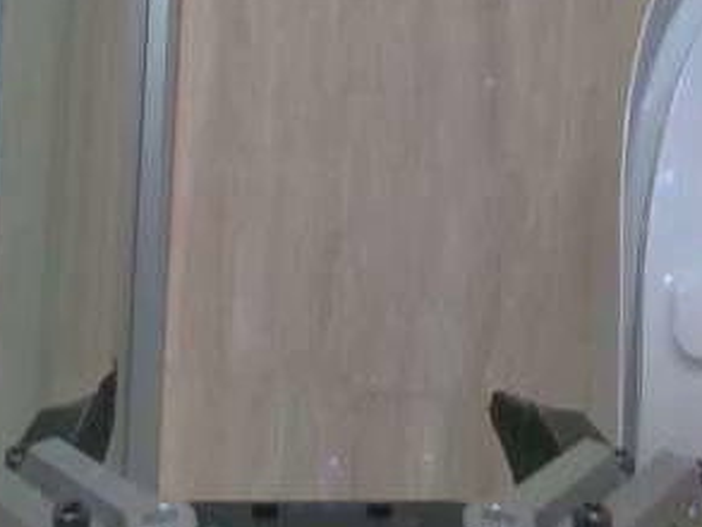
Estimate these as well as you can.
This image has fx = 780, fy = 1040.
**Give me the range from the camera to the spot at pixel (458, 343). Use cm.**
85.9

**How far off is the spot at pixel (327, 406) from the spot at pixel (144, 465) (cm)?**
20.0

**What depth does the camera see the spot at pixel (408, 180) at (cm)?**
86.3

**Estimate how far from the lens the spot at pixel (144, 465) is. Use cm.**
82.9

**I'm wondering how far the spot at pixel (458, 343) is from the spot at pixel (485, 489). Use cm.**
11.7

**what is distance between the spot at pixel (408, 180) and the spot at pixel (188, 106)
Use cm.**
25.5

